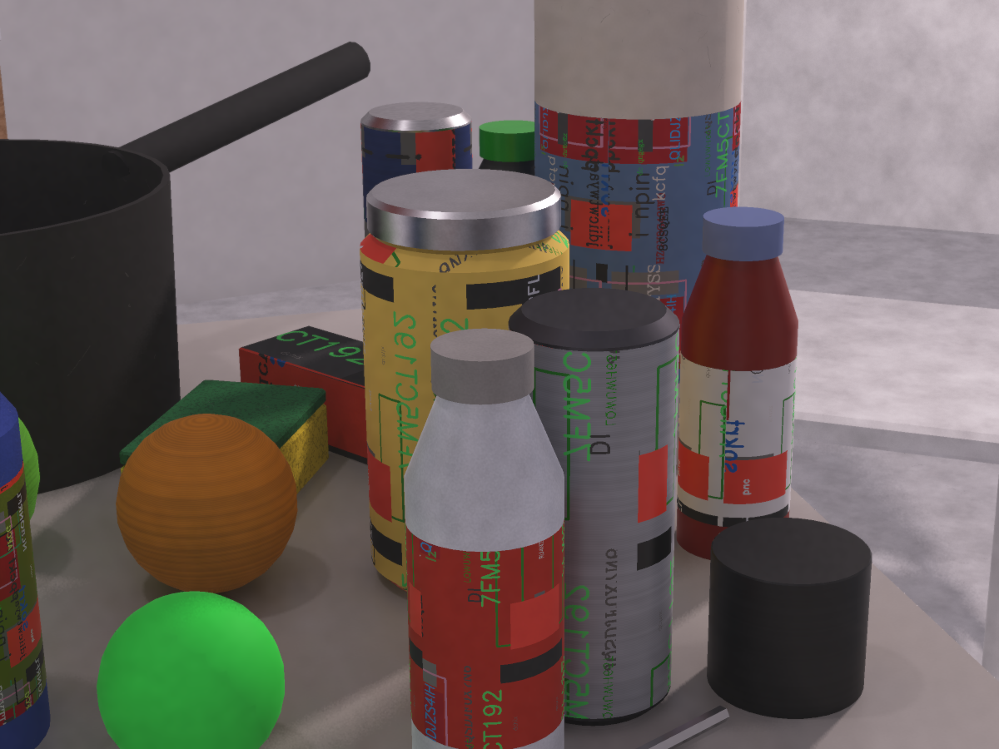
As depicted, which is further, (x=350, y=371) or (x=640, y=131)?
(x=350, y=371)

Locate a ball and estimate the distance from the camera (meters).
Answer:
[191,676], 0.520 meters

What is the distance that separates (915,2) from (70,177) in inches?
52.18

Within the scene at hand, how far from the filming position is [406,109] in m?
0.86

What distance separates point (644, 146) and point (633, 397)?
0.22 meters

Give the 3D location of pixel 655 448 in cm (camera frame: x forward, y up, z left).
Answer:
(54.8, -2.3, -4.8)

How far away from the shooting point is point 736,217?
0.67m

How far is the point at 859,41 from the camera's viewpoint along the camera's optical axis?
79.58 inches

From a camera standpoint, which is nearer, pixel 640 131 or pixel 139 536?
pixel 139 536

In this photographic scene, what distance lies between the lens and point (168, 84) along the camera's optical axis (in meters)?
3.54

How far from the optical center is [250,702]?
0.53m

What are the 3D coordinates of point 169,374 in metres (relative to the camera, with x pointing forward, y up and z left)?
(0.818, 0.000, 0.151)

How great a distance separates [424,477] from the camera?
517 mm

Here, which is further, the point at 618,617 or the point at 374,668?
the point at 374,668

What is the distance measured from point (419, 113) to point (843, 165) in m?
1.31

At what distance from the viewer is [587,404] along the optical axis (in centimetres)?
53.6

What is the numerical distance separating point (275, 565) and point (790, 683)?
21.6 cm

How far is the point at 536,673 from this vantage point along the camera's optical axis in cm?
53.2
